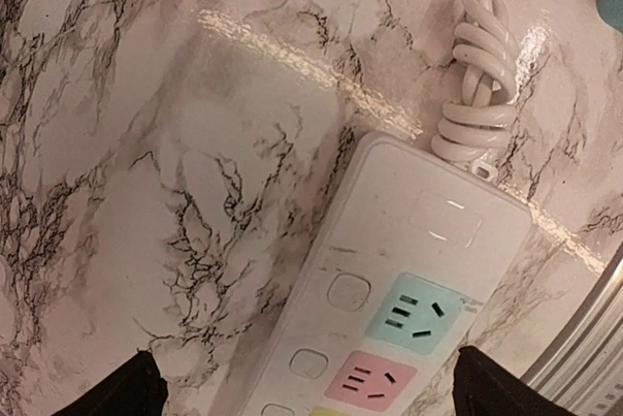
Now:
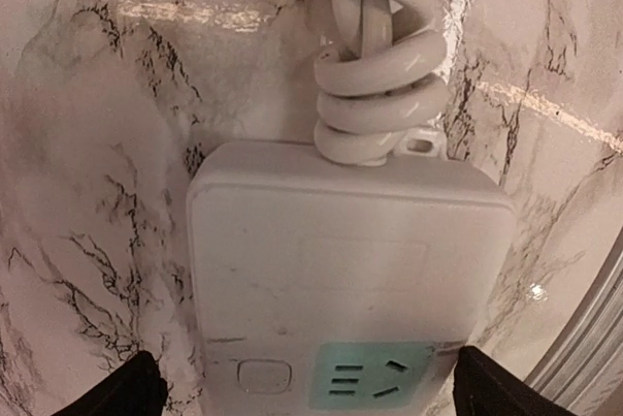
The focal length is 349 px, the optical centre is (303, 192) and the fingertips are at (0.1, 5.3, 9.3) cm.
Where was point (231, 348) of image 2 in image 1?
[342, 258]
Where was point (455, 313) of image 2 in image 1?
[483, 278]
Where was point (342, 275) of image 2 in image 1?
[433, 222]
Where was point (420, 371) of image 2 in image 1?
[450, 320]
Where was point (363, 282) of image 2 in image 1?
[442, 231]
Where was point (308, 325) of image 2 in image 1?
[400, 253]
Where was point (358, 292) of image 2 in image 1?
[437, 238]
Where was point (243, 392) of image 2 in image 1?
[326, 304]
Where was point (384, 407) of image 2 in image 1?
[414, 350]
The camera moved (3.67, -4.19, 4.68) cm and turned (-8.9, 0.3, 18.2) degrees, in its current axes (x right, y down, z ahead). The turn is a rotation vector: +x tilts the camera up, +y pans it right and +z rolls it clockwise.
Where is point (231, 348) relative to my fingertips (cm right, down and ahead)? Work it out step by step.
In image 1: (342, 258)
Lens distortion: significant, but it mostly cancels in the depth
Corrected for the turn = (342, 258) rotated by (8.9, -0.3, -18.2) degrees = (350, 189)
Shift in y = 189 - 348 = -159 px
Pixels from centre = 189 - 192 = -3 px
Depth = (focal length * move down - pixels from centre * move ahead) / shift = (349 * (-4.19) - (-3) * 4.68) / (-159) = (-1462.31 - (-14.04)) / (-159) = -1448.27 / (-159) = 9.1 cm
Right of the camera ~ -2.1 cm
Down from the camera ~ 4.4 cm
From the fingertips = (right, down, depth) - fingertips = (-2.1, 4.4, 9.1) - (0.1, 5.3, 9.3) = (-2.2, -0.9, -0.2) cm
Between the fingers? maybe
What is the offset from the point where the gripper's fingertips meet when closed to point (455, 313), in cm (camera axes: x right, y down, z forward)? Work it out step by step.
In image 1: (483, 278)
Lens distortion: significant, but it mostly cancels in the depth
Corrected for the turn = (483, 278) rotated by (8.9, -0.3, -18.2) degrees = (488, 164)
Shift in y = 164 - 313 = -149 px
Pixels from centre = 164 - 192 = -28 px
Depth = (focal length * move down - pixels from centre * move ahead) / shift = (349 * (-4.19) - (-28) * 4.68) / (-149) = (-1462.31 - (-131.04)) / (-149) = -1331.27 / (-149) = 8.9 cm
Right of the camera ~ 4.3 cm
Down from the camera ~ 3.4 cm
From the fingertips = (right, down, depth) - fingertips = (4.3, 3.4, 8.9) - (0.1, 5.3, 9.3) = (4.2, -1.9, -0.4) cm
Between the fingers? maybe
